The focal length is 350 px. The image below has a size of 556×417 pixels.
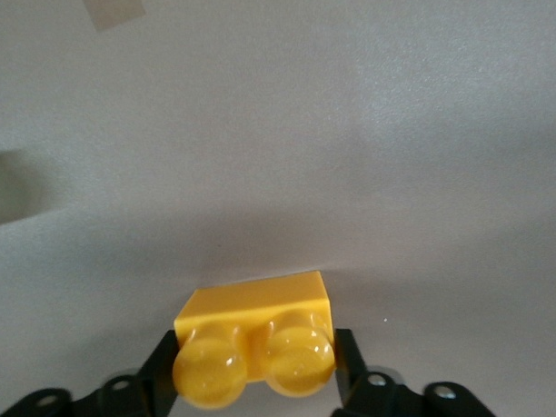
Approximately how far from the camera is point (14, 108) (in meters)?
0.161

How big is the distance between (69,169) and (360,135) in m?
0.136

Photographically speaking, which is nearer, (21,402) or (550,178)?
(21,402)

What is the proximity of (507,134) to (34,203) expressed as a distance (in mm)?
226

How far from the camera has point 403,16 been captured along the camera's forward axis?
6.19 inches

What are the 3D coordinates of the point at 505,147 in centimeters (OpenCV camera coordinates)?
(10.8, -2.9, 16.5)

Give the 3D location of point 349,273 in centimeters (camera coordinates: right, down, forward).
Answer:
(3.5, 3.2, 17.2)

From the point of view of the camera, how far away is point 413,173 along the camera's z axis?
0.166 metres

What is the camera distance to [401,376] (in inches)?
7.03

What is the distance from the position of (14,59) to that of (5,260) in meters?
0.093

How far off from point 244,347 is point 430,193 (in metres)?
0.110

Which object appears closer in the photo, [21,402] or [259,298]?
[21,402]

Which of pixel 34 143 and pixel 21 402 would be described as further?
pixel 34 143

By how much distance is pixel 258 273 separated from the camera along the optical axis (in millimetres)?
172

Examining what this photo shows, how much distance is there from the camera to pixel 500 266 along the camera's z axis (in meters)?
0.172

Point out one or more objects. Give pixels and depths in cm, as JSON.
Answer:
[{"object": "block", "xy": [253, 316], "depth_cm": 13.7}]

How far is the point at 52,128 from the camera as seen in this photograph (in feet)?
0.531

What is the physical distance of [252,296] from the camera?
15.2 cm
